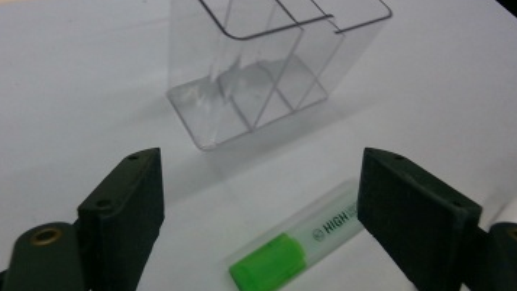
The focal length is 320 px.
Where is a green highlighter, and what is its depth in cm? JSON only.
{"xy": [317, 230], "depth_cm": 19.3}
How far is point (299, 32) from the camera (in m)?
0.15
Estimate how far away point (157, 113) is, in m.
0.23
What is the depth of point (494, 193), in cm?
25.7
